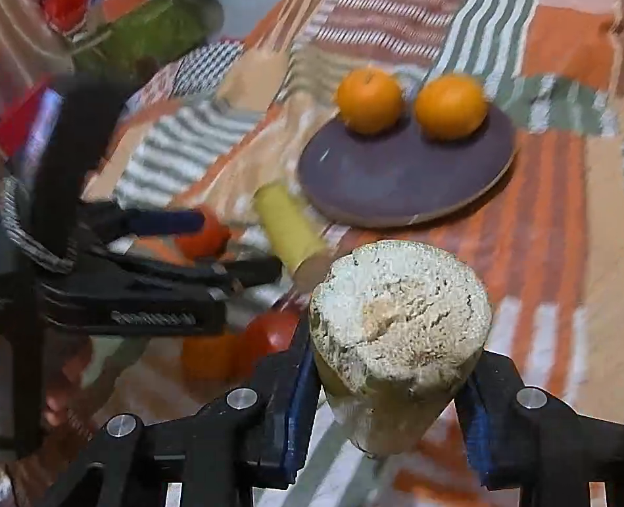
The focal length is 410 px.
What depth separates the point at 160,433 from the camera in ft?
0.250

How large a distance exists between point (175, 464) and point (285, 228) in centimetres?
22.7

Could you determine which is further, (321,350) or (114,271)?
(114,271)

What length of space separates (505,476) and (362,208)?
25.9 cm

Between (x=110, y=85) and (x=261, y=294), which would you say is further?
(x=261, y=294)

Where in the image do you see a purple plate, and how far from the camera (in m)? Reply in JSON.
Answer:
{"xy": [394, 176], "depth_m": 0.328}

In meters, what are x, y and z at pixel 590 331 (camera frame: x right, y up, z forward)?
(0.156, -0.048, 0.190)

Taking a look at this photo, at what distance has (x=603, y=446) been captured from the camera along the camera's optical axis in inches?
2.21

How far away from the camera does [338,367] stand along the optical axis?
7.5 centimetres

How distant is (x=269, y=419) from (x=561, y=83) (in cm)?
43.7

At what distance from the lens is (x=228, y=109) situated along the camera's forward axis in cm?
50.4

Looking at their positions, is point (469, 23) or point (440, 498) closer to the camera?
point (440, 498)

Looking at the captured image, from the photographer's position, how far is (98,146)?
0.445 feet

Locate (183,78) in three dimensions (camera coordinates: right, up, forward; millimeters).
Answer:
(-353, 444, 960)

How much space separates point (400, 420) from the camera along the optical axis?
0.085 metres

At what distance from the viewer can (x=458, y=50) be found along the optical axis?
0.430m

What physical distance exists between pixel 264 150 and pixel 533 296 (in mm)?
298

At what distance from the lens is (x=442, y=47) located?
17.49 inches
